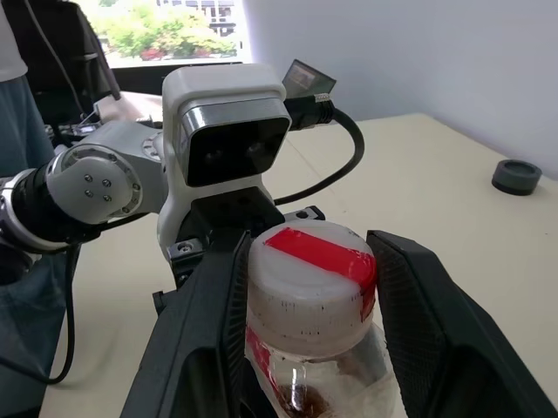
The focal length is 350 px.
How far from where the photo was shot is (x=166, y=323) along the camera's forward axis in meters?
0.063

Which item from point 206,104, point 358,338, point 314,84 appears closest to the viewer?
point 358,338

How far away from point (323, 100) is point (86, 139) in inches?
6.68

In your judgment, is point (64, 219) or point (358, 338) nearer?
point (358, 338)

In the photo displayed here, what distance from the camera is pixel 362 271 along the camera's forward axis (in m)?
0.089

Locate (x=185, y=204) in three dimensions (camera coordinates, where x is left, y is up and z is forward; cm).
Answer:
(4.4, 0.3, 17.0)

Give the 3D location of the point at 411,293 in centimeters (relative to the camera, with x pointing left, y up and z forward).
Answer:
(-2.9, -1.8, 7.2)

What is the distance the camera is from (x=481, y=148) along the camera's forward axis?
66.9cm

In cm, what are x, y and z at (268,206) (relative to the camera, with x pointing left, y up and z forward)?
(0.3, 0.2, 16.9)

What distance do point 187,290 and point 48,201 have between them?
0.226 metres

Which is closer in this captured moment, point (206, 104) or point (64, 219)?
point (206, 104)

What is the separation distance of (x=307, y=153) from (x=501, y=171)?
12.85 inches

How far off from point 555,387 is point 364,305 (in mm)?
326

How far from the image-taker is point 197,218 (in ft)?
0.532

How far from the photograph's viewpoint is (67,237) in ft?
0.866

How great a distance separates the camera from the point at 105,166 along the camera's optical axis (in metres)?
0.225

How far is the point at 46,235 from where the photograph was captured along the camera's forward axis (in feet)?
0.850

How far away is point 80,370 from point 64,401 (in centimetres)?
2.7

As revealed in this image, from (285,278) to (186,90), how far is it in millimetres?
76

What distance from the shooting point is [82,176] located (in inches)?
9.01

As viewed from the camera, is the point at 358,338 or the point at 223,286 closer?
the point at 223,286

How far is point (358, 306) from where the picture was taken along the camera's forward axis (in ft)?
0.286

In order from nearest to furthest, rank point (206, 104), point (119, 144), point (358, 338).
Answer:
1. point (358, 338)
2. point (206, 104)
3. point (119, 144)
